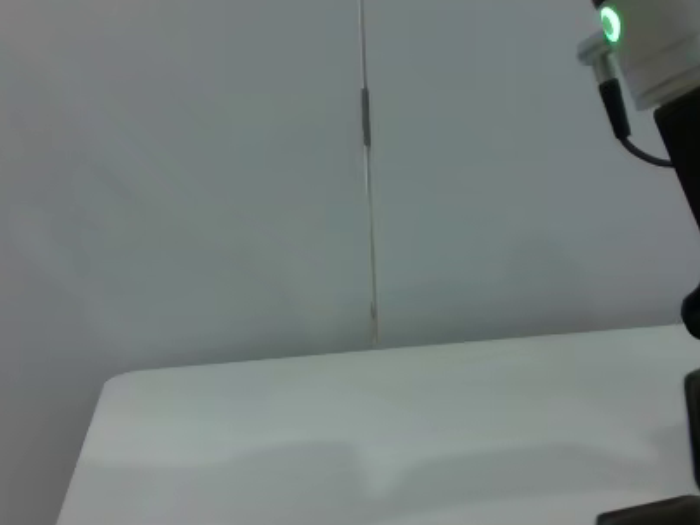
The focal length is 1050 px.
the point at (x=492, y=274) camera distance (cm) = 84
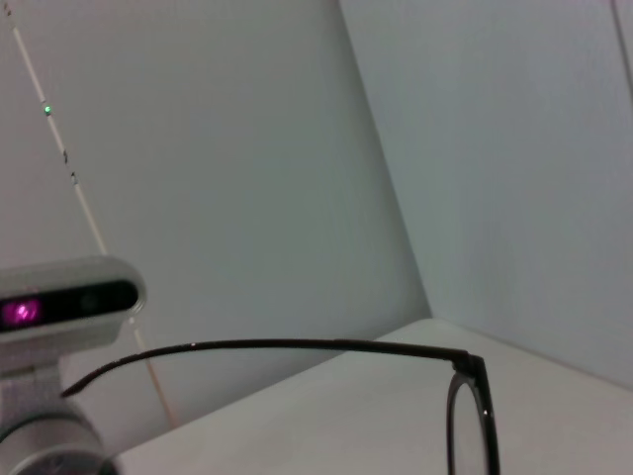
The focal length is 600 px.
the point at (x=228, y=48) camera distance (cm) = 70
